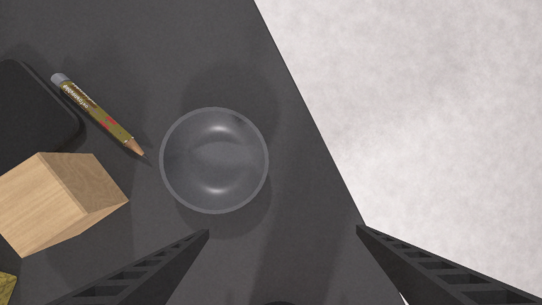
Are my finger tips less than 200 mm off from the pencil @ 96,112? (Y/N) Y
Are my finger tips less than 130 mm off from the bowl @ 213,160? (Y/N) Y
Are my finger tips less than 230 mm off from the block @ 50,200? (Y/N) Y
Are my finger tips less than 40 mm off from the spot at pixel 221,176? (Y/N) N
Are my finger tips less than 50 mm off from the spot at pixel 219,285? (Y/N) N
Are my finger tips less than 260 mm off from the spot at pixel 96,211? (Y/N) Y
